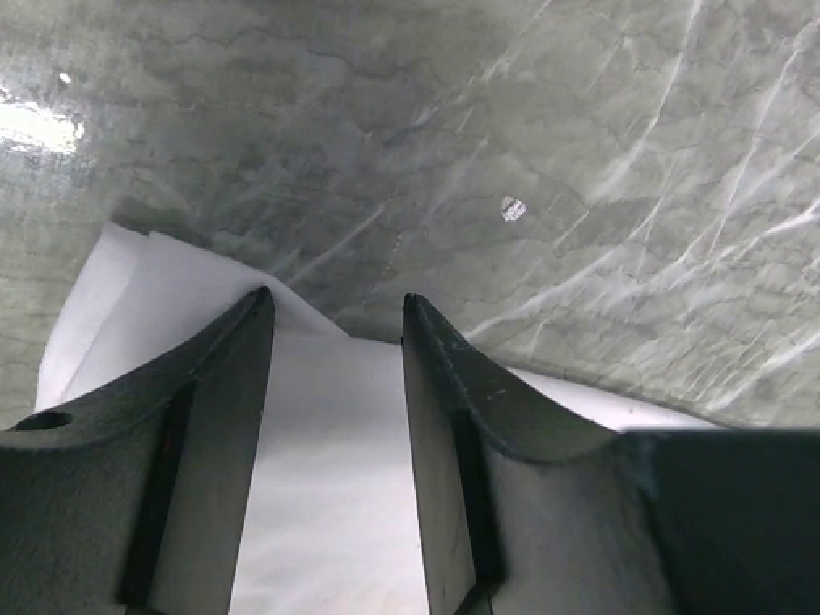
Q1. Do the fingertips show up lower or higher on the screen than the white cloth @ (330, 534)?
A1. higher

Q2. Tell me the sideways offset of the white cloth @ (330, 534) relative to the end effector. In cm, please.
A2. 0.2 centimetres left

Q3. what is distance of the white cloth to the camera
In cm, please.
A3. 19.0 centimetres

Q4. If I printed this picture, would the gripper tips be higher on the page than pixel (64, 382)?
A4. yes

